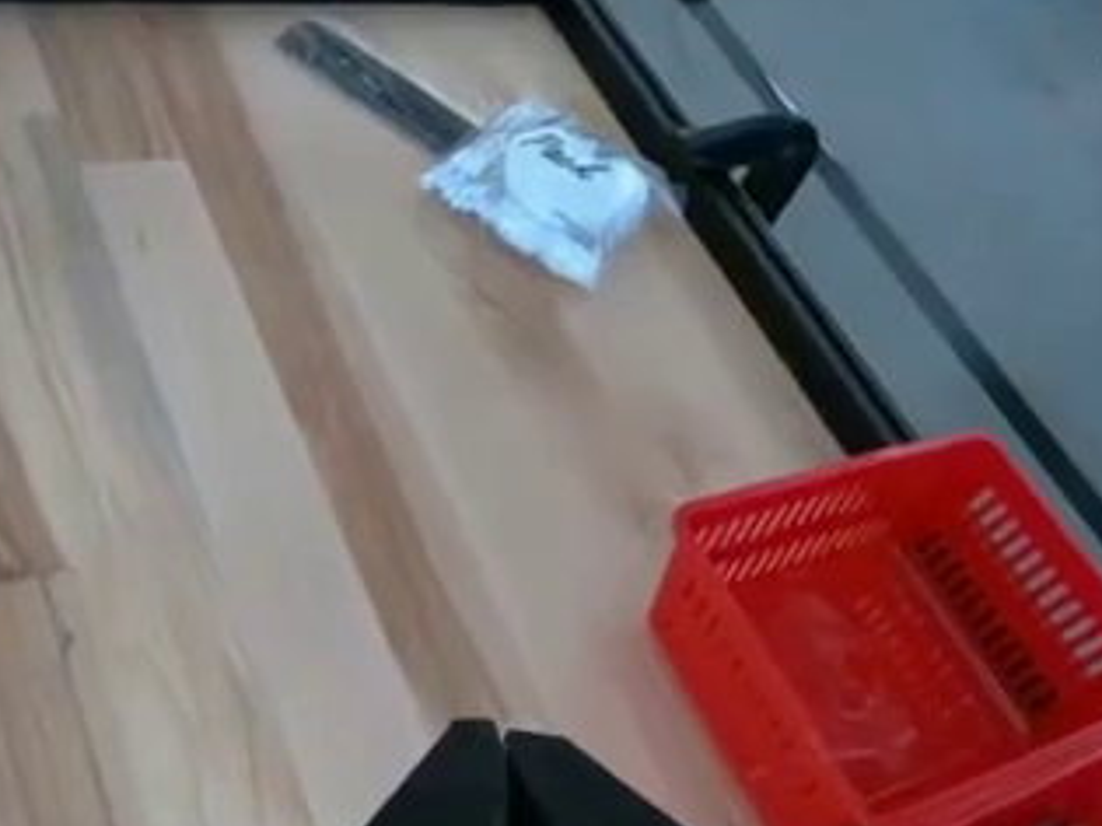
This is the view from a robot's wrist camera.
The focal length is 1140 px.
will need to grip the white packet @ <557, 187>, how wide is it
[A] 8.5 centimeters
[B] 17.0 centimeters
[A]
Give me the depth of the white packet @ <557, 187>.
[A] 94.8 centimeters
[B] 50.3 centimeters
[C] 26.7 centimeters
[B]
